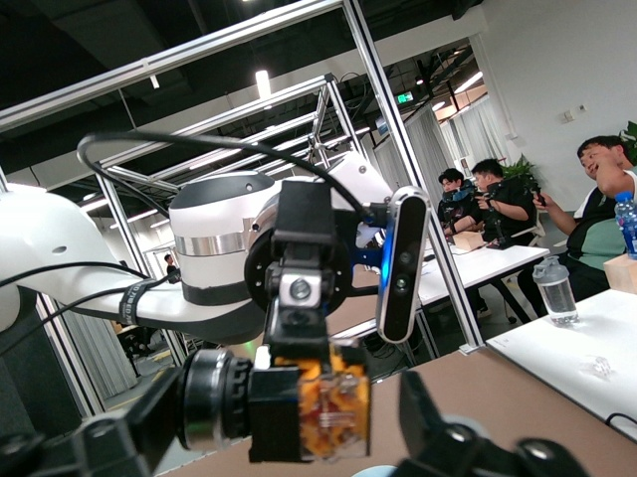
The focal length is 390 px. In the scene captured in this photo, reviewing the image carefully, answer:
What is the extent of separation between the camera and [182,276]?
1.175ft

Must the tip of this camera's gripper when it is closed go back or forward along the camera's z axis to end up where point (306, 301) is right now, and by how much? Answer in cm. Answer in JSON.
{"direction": "forward", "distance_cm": 2.3}

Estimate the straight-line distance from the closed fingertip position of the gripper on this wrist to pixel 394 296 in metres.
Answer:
0.11

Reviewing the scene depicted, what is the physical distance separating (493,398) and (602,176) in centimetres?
162.9

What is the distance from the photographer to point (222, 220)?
1.052ft

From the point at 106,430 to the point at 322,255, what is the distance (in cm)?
12.8

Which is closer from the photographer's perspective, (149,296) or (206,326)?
(206,326)

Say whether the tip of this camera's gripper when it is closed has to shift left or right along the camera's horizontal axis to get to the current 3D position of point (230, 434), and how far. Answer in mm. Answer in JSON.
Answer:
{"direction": "left", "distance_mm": 25}

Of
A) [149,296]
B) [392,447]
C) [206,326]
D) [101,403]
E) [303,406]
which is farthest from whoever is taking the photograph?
[101,403]

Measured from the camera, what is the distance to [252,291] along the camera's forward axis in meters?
0.25

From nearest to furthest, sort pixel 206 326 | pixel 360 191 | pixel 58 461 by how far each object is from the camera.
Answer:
1. pixel 58 461
2. pixel 360 191
3. pixel 206 326

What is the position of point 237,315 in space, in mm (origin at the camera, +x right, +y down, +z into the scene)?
(-78, 70, 359)

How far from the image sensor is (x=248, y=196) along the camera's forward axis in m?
0.33

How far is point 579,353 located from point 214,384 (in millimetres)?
1139

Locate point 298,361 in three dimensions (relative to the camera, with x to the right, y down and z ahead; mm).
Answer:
(-10, 52, 165)

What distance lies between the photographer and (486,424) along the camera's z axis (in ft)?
2.87

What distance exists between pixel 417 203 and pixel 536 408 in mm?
857

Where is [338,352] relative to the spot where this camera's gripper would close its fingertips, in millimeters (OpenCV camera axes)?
(19, -11, 2)

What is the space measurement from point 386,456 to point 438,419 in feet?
2.98

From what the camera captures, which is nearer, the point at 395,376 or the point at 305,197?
the point at 305,197

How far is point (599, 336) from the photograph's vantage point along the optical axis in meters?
1.04

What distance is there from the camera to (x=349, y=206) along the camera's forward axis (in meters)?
0.26

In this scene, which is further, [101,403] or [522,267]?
[522,267]

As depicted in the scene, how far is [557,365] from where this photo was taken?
98.9 centimetres

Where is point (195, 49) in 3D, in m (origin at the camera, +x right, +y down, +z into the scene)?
(-0.392, -0.599, 1.196)

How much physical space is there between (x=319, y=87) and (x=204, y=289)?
5.962 feet

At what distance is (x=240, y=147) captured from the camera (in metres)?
0.26
